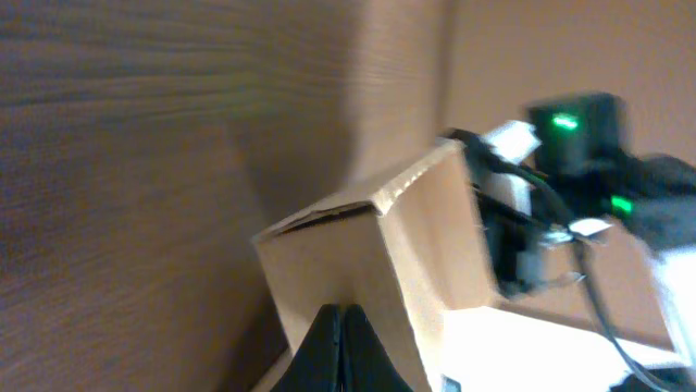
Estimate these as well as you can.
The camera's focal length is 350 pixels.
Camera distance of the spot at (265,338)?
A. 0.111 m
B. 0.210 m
B. 0.210 m
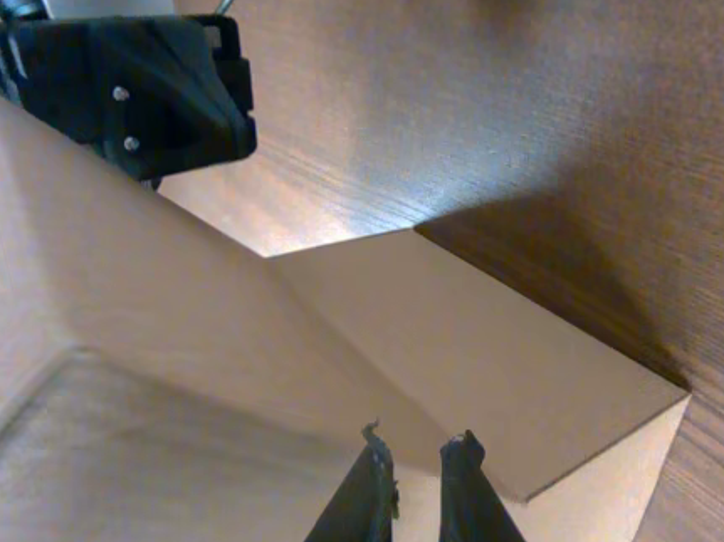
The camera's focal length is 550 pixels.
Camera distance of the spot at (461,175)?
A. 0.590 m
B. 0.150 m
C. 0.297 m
C. 0.297 m
